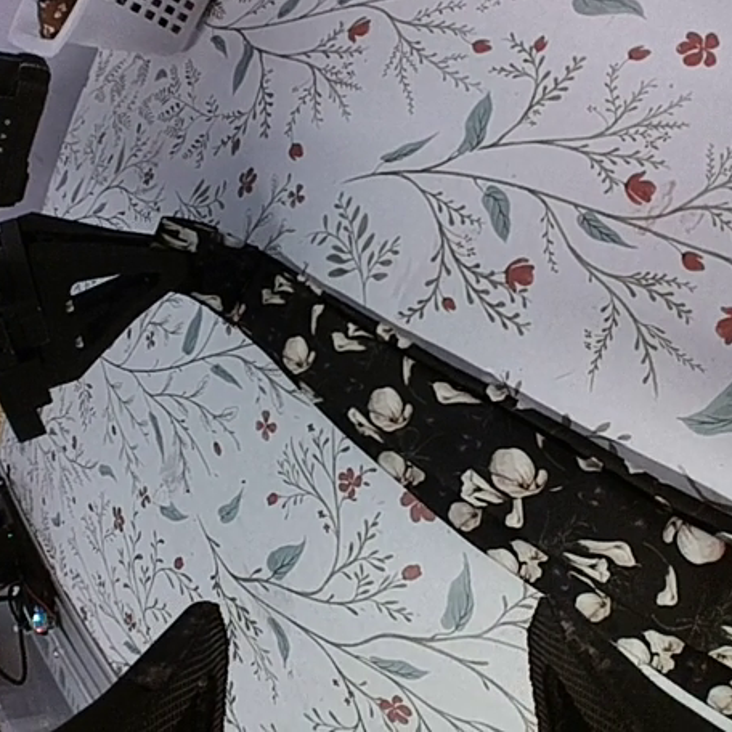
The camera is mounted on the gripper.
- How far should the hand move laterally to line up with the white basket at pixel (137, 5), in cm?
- Looks like 16.1 cm to the left.
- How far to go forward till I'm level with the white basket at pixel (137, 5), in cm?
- 31.4 cm forward.
